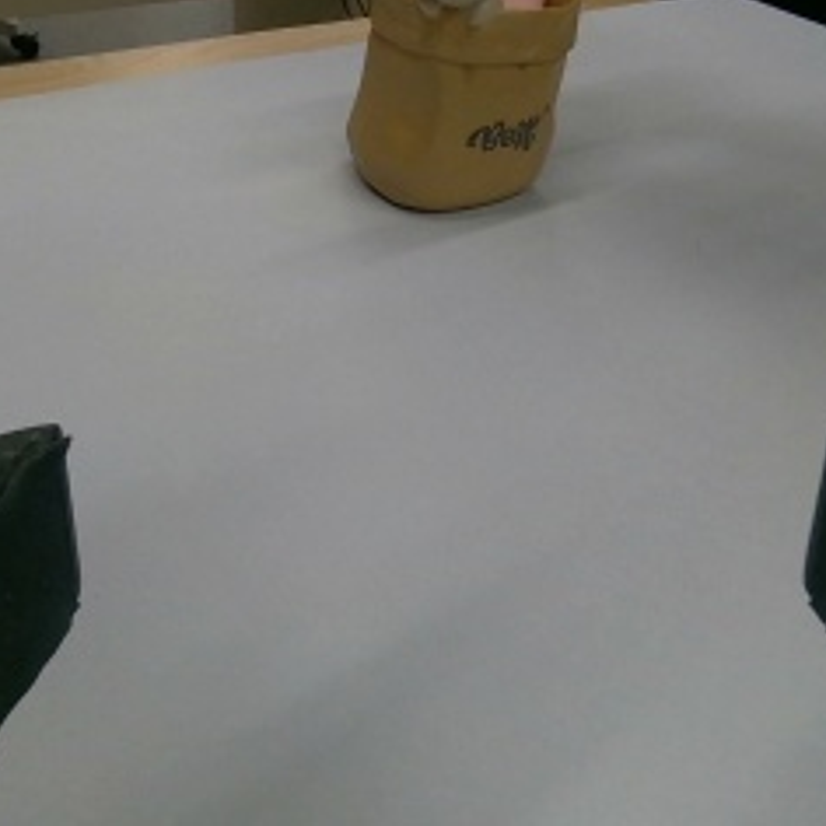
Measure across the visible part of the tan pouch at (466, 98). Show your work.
Real span: about 7.6 cm
Edges: (358, 98), (554, 98)
Span in pixels = 554 - 358 = 196 px
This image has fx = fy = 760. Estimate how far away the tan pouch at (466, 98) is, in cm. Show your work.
Depth = focal length * real span / span in pixels = 760 * 7.6 / 196 = 29.5 cm
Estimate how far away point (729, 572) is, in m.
0.191
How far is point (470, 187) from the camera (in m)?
0.300
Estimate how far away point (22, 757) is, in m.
0.144
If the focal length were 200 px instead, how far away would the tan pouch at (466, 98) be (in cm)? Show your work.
Depth = focal length * real span / span in pixels = 200 * 7.6 / 196 = 7.8 cm
